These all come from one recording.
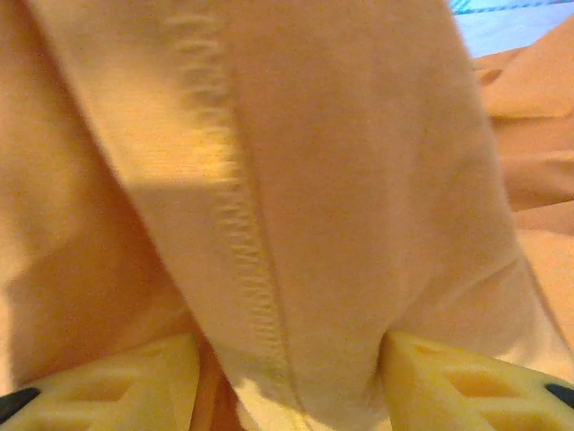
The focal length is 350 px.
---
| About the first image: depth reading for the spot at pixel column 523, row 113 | 31.2 centimetres |
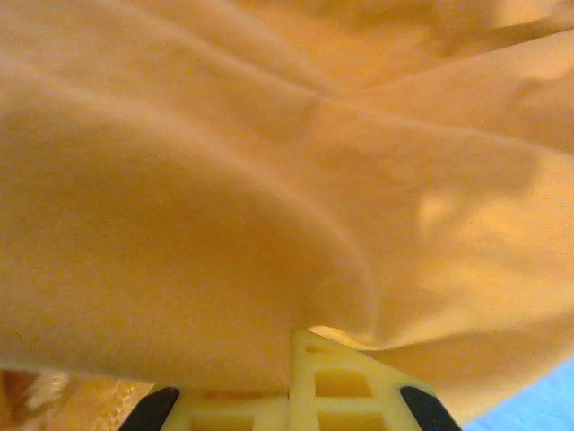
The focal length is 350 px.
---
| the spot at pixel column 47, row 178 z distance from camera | 13.2 centimetres |
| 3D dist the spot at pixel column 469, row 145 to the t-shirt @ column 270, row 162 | 8.5 centimetres |
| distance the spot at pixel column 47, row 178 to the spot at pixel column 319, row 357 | 12.1 centimetres |
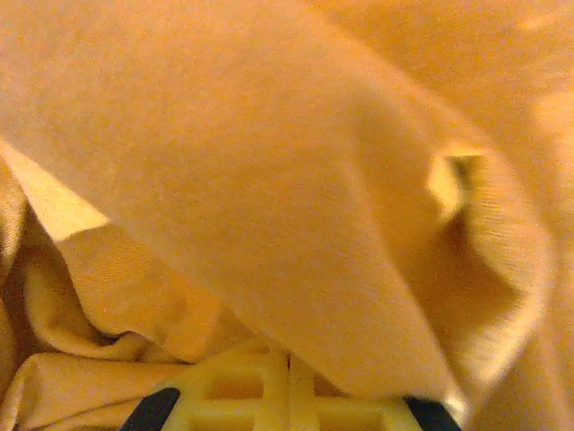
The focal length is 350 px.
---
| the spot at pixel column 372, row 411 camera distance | 6.2 centimetres |
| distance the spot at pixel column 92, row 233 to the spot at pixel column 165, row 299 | 2.8 centimetres |
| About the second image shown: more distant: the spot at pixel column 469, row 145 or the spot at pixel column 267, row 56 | The spot at pixel column 267, row 56 |
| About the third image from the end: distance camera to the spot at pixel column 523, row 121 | 30.6 centimetres |
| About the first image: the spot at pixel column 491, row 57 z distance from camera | 37.6 centimetres |
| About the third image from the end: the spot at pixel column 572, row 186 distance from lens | 24.4 centimetres |
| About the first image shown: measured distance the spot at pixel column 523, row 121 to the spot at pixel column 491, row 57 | 11.3 centimetres |
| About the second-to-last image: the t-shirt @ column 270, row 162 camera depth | 16.3 centimetres |
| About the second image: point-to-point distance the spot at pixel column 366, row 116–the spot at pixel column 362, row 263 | 7.2 centimetres |
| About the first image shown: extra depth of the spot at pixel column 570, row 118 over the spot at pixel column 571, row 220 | 6.4 centimetres |
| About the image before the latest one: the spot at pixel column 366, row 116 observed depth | 16.5 centimetres |
